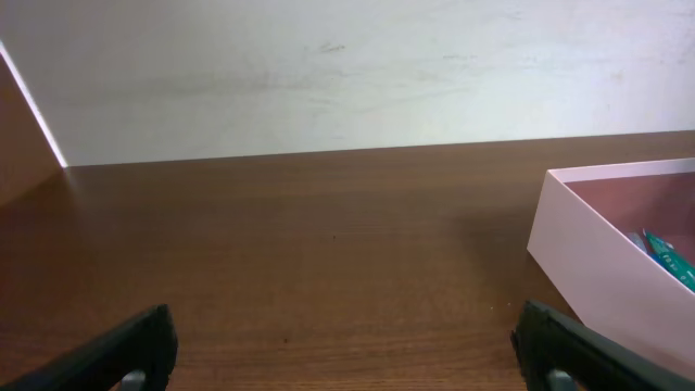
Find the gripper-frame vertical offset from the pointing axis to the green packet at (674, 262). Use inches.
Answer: The gripper should go 4.7 in down.
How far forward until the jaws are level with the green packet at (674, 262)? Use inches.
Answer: Still 7.4 in.
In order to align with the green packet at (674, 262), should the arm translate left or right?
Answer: Should be right.
